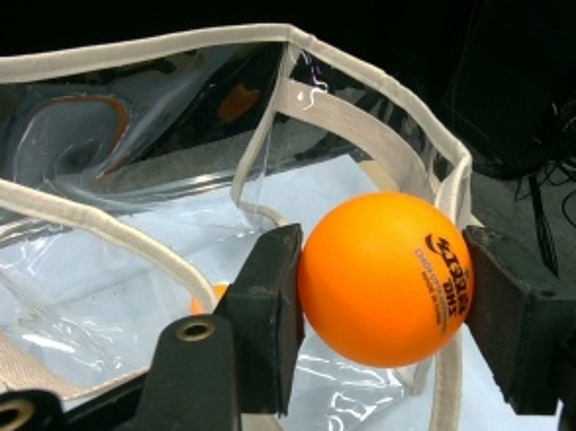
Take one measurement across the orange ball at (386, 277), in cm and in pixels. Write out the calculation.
Actual size: about 3.8 cm
Edge pixels: (323, 341), (448, 216)
Size in pixels = sqrt((448 - 323)^2 + (341 - 216)^2) = 177 px
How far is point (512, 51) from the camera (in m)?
1.350
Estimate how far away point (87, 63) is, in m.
0.206
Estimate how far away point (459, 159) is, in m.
0.187
